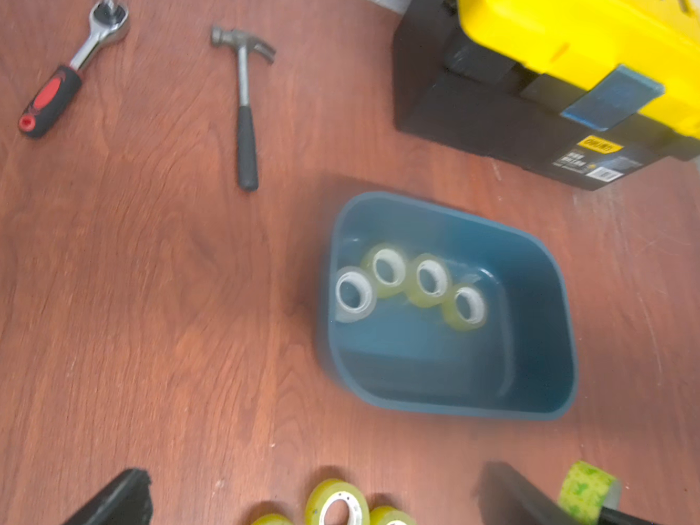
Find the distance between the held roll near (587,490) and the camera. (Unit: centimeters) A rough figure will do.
~21 cm
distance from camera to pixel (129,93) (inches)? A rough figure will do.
~12 in
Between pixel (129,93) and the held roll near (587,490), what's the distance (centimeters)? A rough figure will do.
~44 cm
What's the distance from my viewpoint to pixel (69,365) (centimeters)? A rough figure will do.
~23 cm
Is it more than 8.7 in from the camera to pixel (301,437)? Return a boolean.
True
